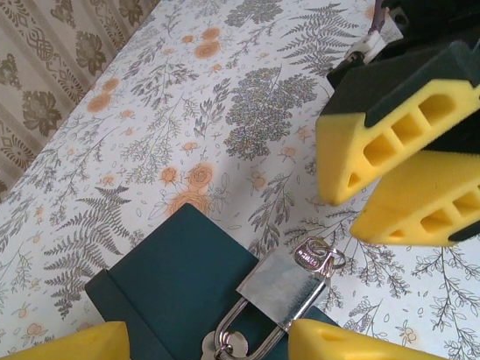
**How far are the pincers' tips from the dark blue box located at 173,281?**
82 millimetres.

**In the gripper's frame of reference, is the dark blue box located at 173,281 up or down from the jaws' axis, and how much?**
Down 36 millimetres.

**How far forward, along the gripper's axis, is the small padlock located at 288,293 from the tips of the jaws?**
44 millimetres.

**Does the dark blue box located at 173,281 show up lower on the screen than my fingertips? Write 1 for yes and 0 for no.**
0.

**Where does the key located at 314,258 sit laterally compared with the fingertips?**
Right 48 millimetres.

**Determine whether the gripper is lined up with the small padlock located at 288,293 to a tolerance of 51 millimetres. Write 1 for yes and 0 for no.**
1

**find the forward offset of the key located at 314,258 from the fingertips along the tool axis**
60 millimetres.

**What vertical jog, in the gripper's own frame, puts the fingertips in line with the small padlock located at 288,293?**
Down 22 millimetres.

